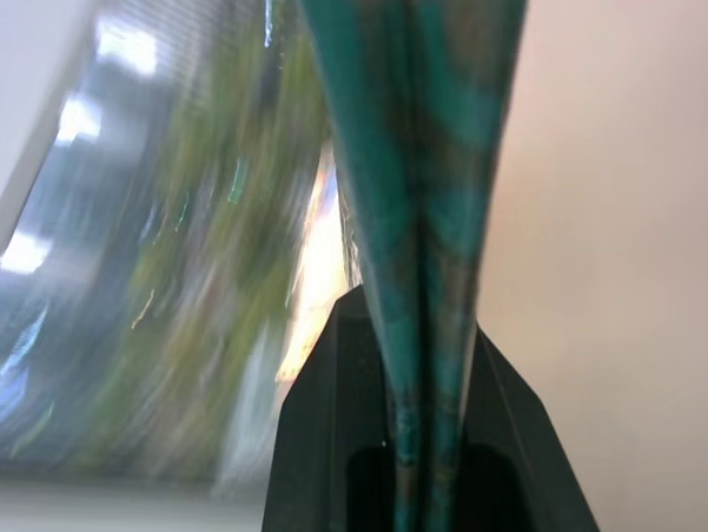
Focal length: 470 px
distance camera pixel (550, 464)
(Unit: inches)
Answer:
2 in
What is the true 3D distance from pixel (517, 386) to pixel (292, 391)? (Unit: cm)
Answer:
3 cm
